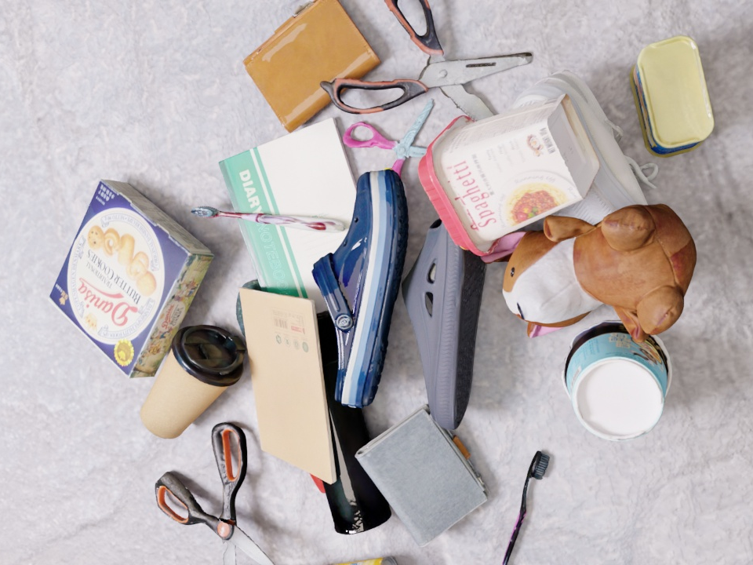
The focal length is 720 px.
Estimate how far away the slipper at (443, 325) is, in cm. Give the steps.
Edges: (436, 221), (452, 429)
Actual size across the line of sight ≈ 22.0 cm
Size in the image = sqrt((452 - 436)^2 + (429 - 221)^2) = 209 px
Distance from the camera = focal length * actual size / size in the image = 720 * 22.0 / 209 = 75.8 cm
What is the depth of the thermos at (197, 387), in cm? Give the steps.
Edges: (220, 326), (168, 438)
Actual size across the line of sight ≈ 15.0 cm
Size in the image = sqrt((220 - 168)^2 + (438 - 326)^2) = 123 px
Distance from the camera = focal length * actual size / size in the image = 720 * 15.0 / 123 = 87.8 cm
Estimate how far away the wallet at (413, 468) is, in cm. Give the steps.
Edges: (391, 427), (460, 521)
Actual size across the line of sight ≈ 13.0 cm
Size in the image = sqrt((460 - 391)^2 + (521 - 427)^2) = 117 px
Distance from the camera = focal length * actual size / size in the image = 720 * 13.0 / 117 = 80.0 cm
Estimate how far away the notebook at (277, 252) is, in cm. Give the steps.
Edges: (267, 142), (324, 309)
Actual size across the line of sight ≈ 20.6 cm
Size in the image = sqrt((324 - 267)^2 + (309 - 142)^2) = 176 px
Distance from the camera = focal length * actual size / size in the image = 720 * 20.6 / 176 = 84.3 cm
